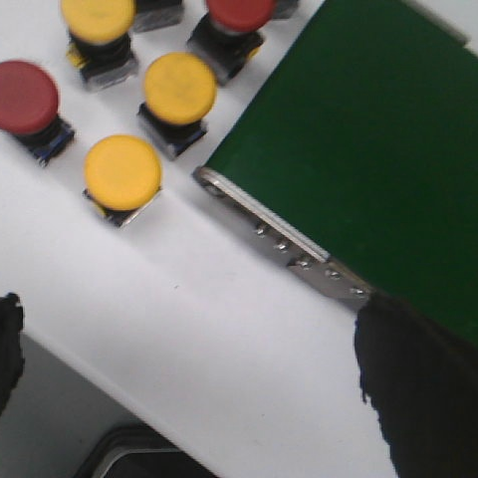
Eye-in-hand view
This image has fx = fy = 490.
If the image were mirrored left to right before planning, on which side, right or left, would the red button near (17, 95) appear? right
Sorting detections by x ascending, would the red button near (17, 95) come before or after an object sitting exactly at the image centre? before
